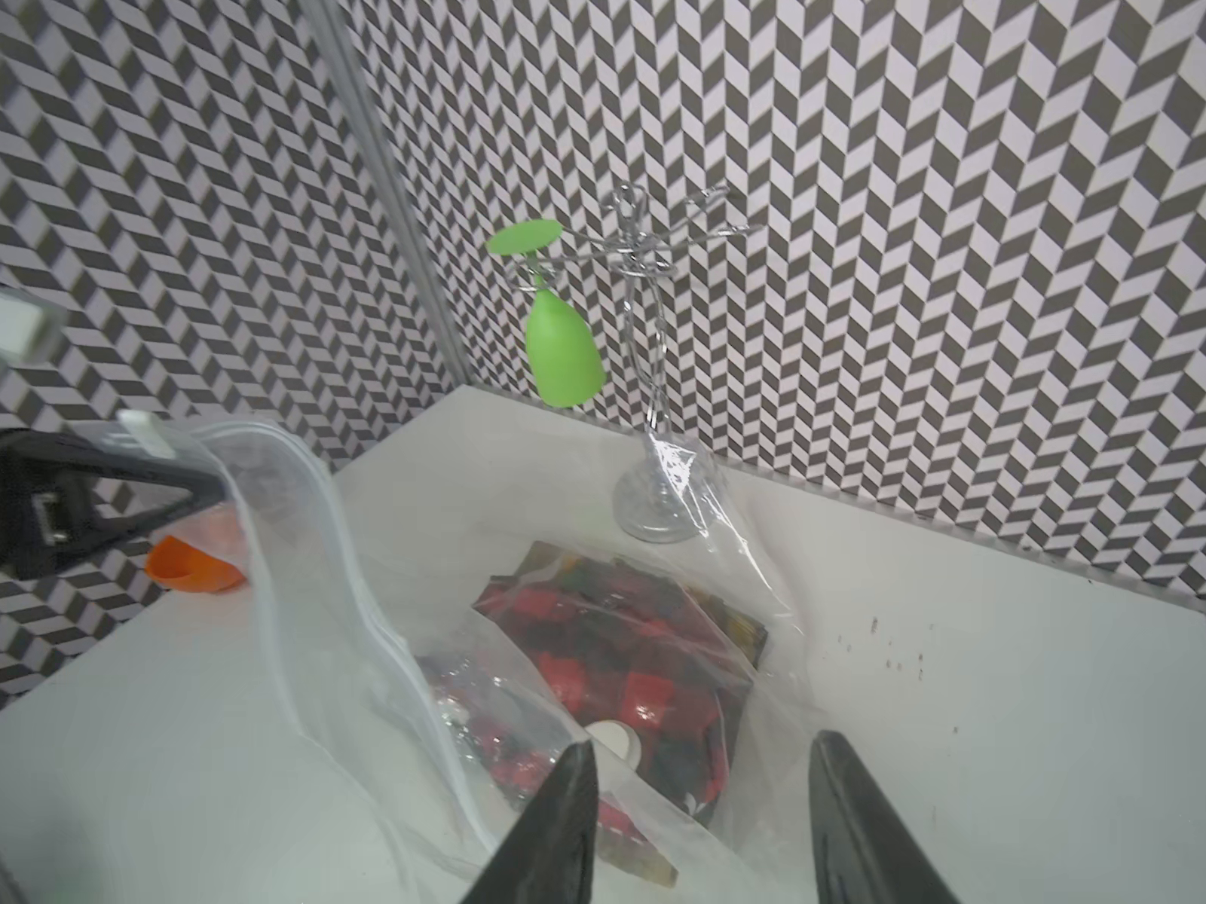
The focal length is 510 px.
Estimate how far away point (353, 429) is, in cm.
87.2
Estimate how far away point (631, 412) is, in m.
0.786
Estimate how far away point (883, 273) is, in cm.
49.1
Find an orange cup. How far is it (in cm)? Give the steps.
Pixel: (184, 569)
Endpoints: (150, 552), (227, 589)
Apparent size = √((227 − 150)² + (589 − 552)²) = 85 px
True size ≈ 10.6 cm
Depth = focal length × true size / apparent size = 510 × 10.6 / 85 = 63.6 cm
